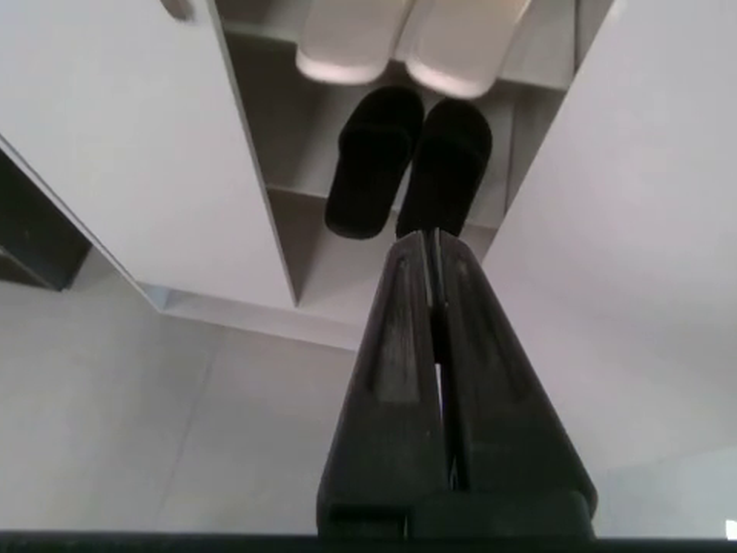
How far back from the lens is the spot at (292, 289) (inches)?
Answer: 29 inches
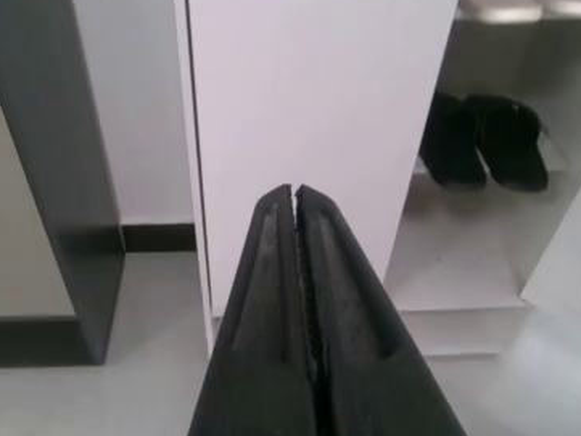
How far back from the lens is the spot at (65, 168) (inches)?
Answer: 24 inches
